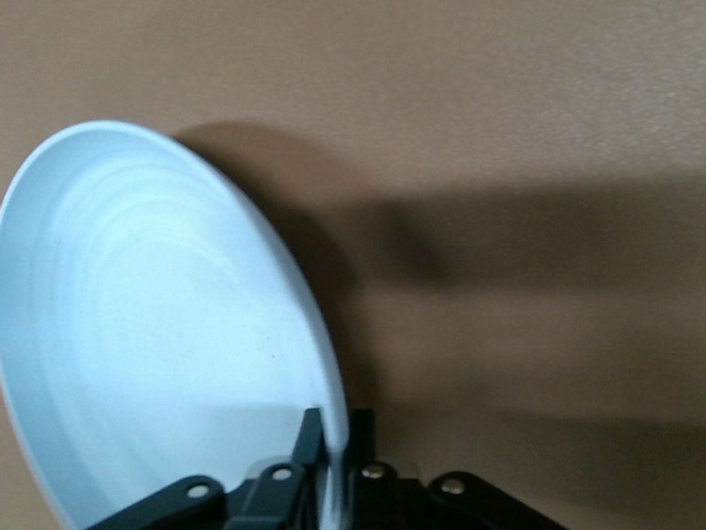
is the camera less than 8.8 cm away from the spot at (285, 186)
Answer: no
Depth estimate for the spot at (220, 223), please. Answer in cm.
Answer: 18
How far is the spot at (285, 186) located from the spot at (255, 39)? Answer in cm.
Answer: 5
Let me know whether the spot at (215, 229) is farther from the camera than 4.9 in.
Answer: yes
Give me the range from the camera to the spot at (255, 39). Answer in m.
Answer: 0.16
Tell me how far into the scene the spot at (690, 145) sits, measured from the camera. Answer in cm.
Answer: 11
